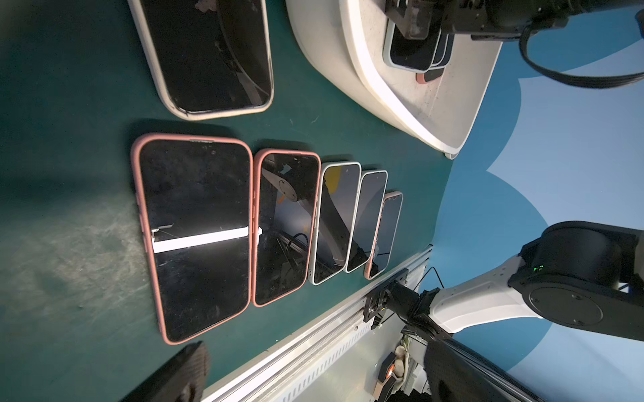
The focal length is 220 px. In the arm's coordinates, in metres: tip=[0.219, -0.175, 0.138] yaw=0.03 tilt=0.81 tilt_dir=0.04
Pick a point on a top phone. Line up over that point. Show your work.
Top phone: pixel (287, 171)
Where the gripper would land: (202, 238)
Error right in the picture ≈ 0.082 m
Error up in the picture ≈ 0.032 m
Picture right, in the arm's axes = (cos(yaw), sin(yaw)) = (cos(0.03), sin(0.03)) = (1.000, 0.030)
Picture up, in the arm's axes = (-sin(yaw), cos(yaw)) = (-0.030, 1.000)
Move = error right × picture right + error up × picture up = 0.082 × (1.000, 0.030) + 0.032 × (-0.030, 1.000) = (0.081, 0.034) m
New position = tip + move = (0.219, -0.175) + (0.081, 0.034) = (0.300, -0.141) m
Distance to move = √(0.081² + 0.034²) = 0.088 m
Already lined up (within 0.02 m)? 0.088 ≥ 0.02, so no
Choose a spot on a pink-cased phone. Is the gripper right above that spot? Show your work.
Pink-cased phone: pixel (155, 136)
Where the gripper would land: (202, 238)
Error right in the picture ≈ -0.011 m
Error up in the picture ≈ 0.069 m
Picture right, in the arm's axes = (cos(yaw), sin(yaw)) = (cos(0.03), sin(0.03)) = (1.000, 0.030)
Picture up, in the arm's axes = (-sin(yaw), cos(yaw)) = (-0.030, 1.000)
Move = error right × picture right + error up × picture up = -0.011 × (1.000, 0.030) + 0.069 × (-0.030, 1.000) = (-0.013, 0.069) m
New position = tip + move = (0.219, -0.175) + (-0.013, 0.069) = (0.206, -0.106) m
Distance to move = √((-0.013)² + 0.069²) = 0.070 m
Lined up (within 0.02 m)? 0.070 ≥ 0.02, so no
